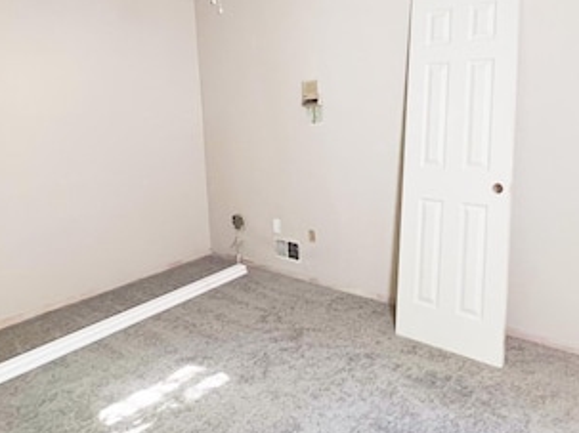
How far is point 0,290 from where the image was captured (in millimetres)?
3081

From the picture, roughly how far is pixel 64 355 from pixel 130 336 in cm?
36

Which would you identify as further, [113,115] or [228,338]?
[113,115]

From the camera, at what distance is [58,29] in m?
3.00

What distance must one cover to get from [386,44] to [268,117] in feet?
3.62

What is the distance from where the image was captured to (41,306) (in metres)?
3.29

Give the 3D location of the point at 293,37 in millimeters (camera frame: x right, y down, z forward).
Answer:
(26, -1310, 3146)

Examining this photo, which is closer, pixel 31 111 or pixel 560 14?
pixel 560 14

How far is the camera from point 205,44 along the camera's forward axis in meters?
3.74

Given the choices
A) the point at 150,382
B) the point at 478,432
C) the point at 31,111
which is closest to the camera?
the point at 478,432

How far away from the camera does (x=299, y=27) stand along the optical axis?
10.2 feet

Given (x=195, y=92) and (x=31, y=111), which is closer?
(x=31, y=111)

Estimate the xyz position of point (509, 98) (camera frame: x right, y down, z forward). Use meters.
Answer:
(1.13, -0.63, 2.33)

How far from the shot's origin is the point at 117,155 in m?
3.51

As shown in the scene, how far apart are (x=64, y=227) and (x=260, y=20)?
2.08 m

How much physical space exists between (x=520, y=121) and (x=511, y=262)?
77 centimetres

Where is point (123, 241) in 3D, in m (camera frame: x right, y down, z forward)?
(-1.30, 0.15, 3.67)

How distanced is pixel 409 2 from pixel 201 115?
2.08 m

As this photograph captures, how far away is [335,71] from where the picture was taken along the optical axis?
300cm

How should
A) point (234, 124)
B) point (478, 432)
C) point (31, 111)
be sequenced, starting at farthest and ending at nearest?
point (234, 124) → point (31, 111) → point (478, 432)

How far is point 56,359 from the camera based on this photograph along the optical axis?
2.70 m

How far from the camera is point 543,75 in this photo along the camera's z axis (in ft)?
7.46

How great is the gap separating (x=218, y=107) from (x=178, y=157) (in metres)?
0.55
